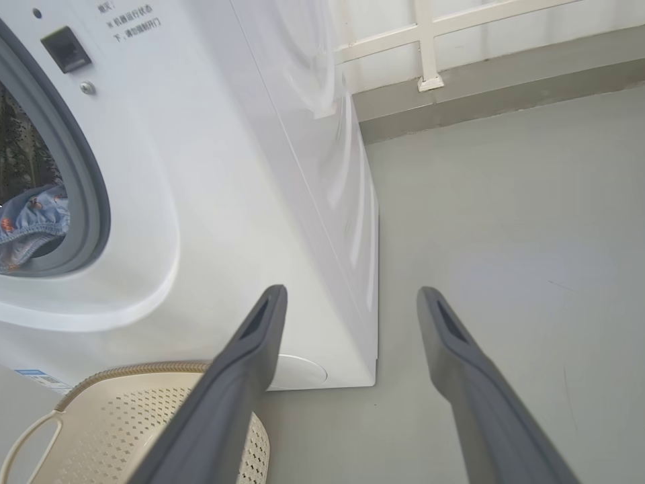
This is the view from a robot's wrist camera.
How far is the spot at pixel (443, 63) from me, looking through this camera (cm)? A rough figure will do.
Estimated at 88 centimetres.
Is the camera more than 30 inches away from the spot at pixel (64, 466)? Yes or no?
No
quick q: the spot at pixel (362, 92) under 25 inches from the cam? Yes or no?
No
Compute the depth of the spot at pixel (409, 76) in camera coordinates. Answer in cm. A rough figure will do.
Around 88 centimetres.
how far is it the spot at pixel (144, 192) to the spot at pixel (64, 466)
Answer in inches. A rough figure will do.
16 inches or so.
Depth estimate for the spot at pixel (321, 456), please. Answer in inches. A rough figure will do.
Looks like 16 inches.
